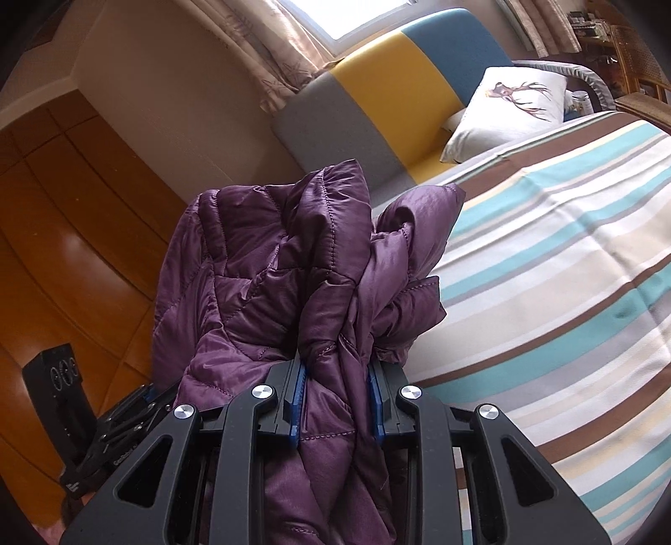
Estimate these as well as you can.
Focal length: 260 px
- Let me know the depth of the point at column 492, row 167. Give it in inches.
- 11.9 inches
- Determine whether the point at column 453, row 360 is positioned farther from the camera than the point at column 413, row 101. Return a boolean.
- false
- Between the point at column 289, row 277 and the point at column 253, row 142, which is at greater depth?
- the point at column 253, row 142
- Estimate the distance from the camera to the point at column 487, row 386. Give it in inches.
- 6.2 inches
